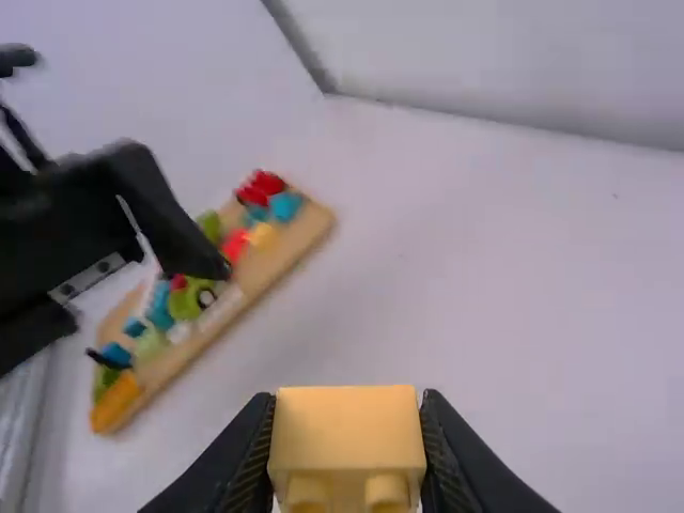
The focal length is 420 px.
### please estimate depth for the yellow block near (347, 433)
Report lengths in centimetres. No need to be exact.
9 centimetres.

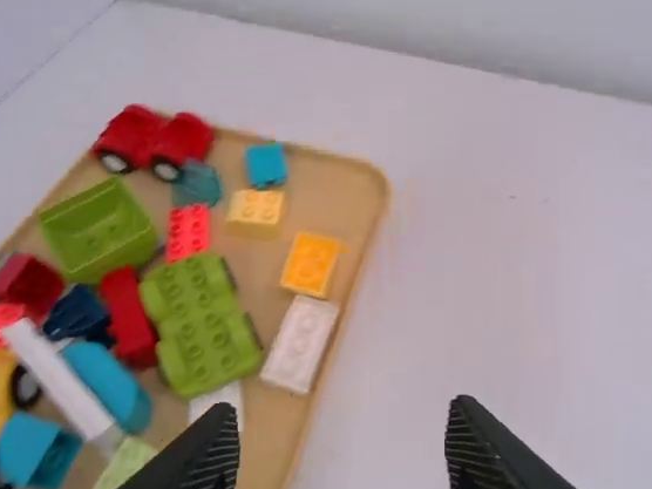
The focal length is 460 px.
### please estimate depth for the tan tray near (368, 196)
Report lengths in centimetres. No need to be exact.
39 centimetres.

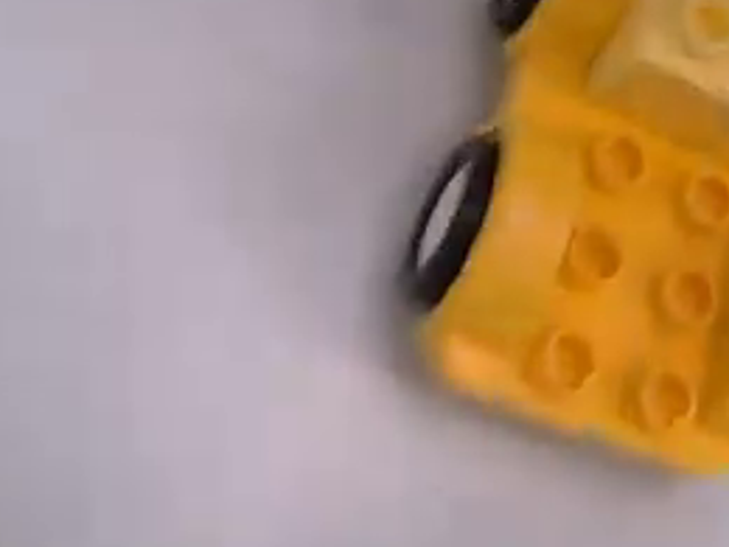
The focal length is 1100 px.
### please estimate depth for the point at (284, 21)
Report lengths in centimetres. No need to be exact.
17 centimetres.

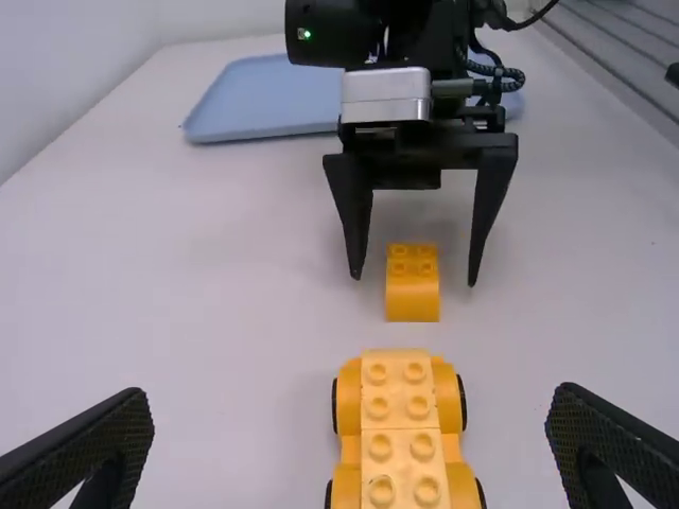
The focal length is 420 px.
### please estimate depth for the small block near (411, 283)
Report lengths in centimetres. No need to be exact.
24 centimetres.

